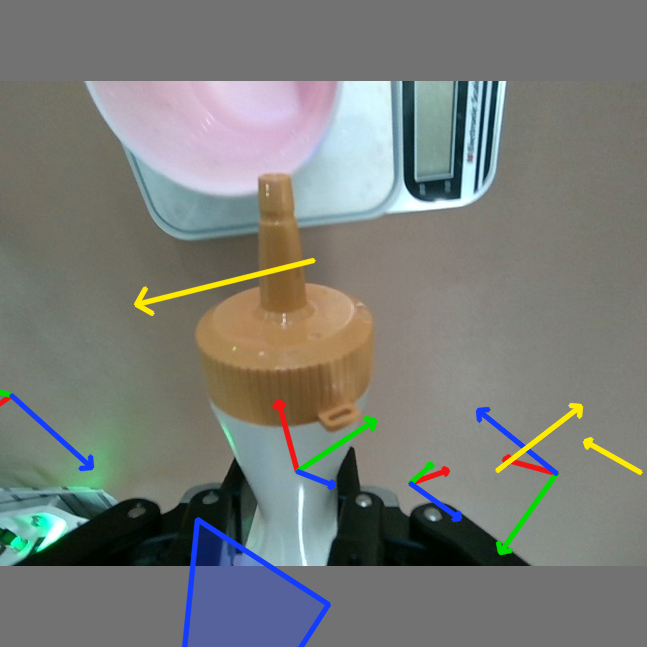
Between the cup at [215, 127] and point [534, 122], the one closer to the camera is the cup at [215, 127].
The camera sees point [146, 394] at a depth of 38.0 centimeters.
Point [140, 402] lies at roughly 38.7 centimeters from the camera.
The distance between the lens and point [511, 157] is 23.8 centimeters.
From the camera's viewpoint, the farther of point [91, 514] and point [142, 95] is point [91, 514].
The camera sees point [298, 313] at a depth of 11.1 centimeters.
